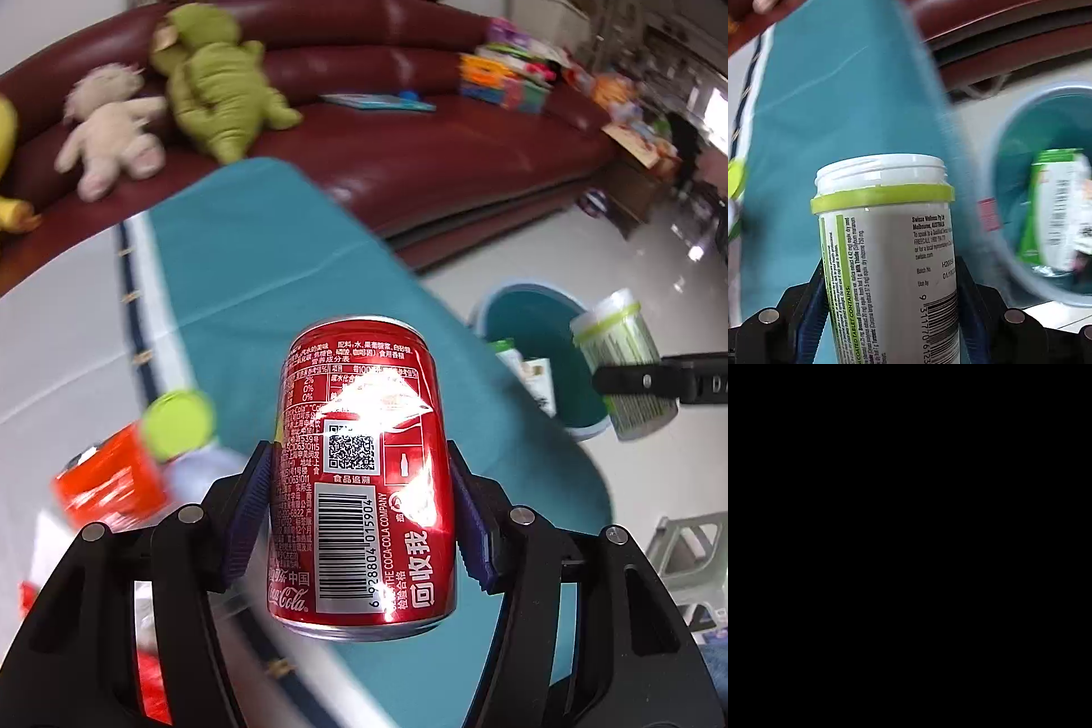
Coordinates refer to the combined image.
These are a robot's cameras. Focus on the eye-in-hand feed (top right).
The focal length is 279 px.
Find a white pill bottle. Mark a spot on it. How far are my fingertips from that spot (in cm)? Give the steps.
Where the fingertips would meet: at (895, 271), depth ≈ 12.9 cm
White pill bottle: at (890, 279), depth ≈ 8.3 cm
Ahead = object depth - fingertip depth = 8.3 - 12.9 = -4.6 cm
Right of the fingertips ≈ -0.2 cm
Down from the fingertips ≈ -1.1 cm
Total distance = sqrt(ahead^2 + right^2 + down^2) = sqrt((-4.6)^2 + (-0.2)^2 + (-1.1)^2) = 4.7 cm
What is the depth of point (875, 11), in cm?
29.3
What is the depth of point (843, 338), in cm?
8.7
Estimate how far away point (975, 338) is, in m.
0.074
